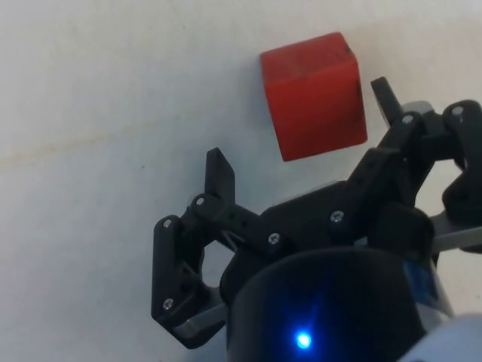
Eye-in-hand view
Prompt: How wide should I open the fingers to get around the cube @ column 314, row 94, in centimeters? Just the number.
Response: 4.8

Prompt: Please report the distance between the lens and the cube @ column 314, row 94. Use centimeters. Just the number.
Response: 23.9

